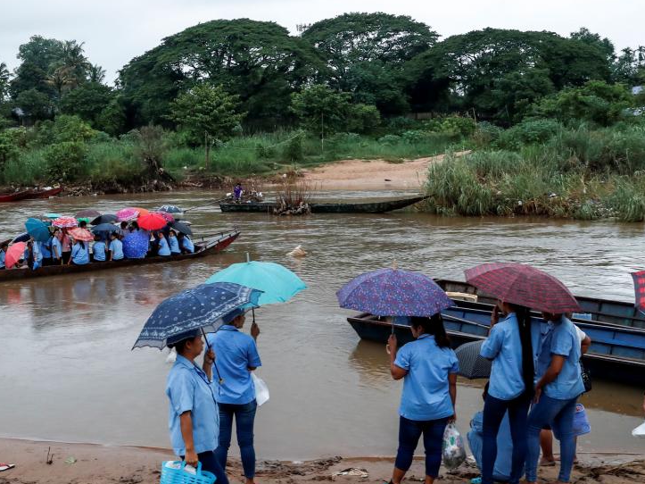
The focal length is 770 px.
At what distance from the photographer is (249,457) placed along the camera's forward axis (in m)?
5.25

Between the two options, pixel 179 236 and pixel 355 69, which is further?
pixel 355 69

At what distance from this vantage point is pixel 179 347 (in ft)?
13.9

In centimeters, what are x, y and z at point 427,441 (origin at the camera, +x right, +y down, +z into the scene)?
(68, 129, 500)

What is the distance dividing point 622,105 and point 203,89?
21833 millimetres

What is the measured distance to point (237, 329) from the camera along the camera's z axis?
5083mm

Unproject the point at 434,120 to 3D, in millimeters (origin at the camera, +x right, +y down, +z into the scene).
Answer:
(7145, -7812, 50185)

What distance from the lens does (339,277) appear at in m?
15.2

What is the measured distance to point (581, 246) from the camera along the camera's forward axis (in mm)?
18357

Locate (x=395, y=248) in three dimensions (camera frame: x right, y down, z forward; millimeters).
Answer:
(1802, 168, 19149)

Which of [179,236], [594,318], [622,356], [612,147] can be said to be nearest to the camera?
[622,356]

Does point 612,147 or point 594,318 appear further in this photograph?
point 612,147

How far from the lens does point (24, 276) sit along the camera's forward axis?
15124 millimetres

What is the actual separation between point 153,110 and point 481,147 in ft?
93.6

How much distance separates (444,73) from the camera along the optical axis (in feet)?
172

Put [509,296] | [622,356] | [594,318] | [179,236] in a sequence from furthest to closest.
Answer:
[179,236] → [594,318] → [622,356] → [509,296]

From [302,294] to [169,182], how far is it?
28.5 meters

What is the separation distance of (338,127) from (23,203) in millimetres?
20194

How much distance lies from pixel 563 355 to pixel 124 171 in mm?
36193

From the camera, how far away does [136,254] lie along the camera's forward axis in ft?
53.3

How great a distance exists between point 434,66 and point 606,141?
28436mm

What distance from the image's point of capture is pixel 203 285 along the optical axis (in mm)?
4665

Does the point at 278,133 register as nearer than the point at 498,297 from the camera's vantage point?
No
